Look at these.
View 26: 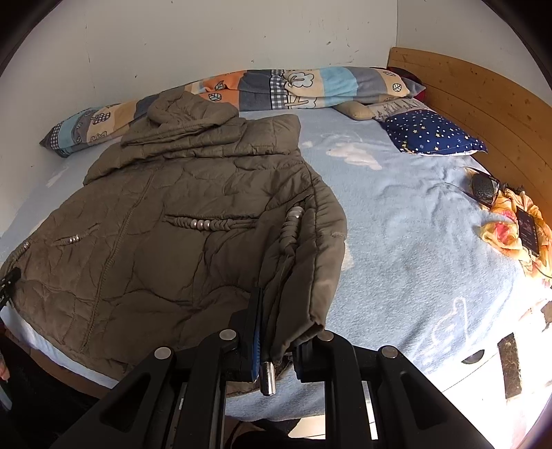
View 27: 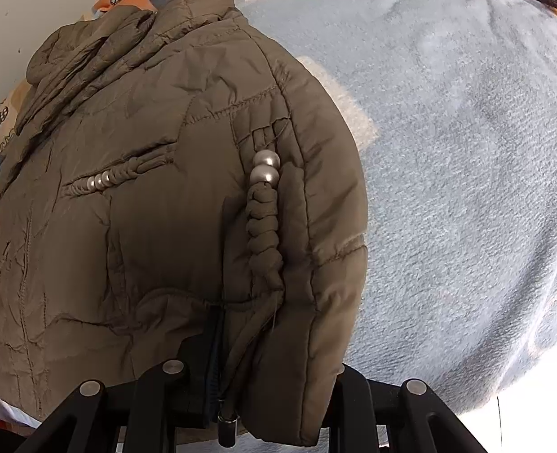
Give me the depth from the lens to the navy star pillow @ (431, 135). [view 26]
43.7 cm, roughly.

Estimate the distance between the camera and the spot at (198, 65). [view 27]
Its depth is about 15.9 cm.

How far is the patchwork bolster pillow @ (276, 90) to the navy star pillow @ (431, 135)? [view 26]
Approximately 55.3 cm.

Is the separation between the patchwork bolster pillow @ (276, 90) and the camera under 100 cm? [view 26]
yes

